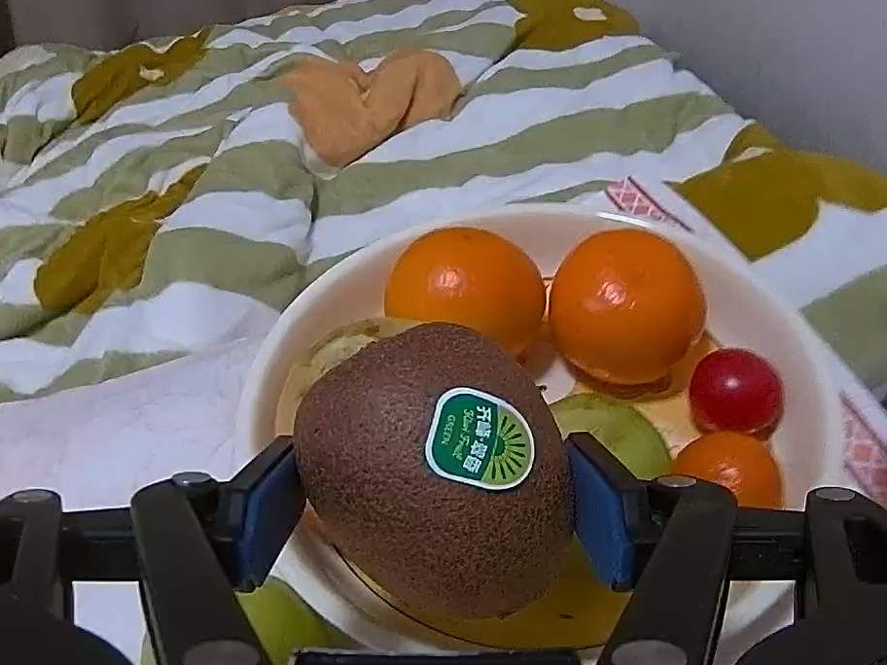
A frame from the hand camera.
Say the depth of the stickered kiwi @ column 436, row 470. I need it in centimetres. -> 12.4 cm
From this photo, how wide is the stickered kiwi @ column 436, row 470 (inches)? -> 1.9 in
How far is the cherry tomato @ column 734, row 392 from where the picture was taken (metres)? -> 0.226 m
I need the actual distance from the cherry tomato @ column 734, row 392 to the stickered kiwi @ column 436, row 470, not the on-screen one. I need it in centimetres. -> 14.3 cm
